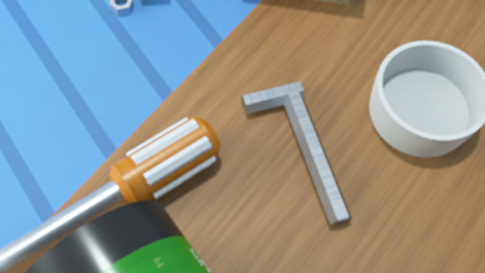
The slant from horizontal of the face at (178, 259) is 46 deg.
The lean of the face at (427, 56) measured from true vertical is 4 deg.
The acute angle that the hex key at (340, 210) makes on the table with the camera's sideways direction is 73 deg.
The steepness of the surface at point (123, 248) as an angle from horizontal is 16 deg.
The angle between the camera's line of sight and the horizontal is 64 deg.
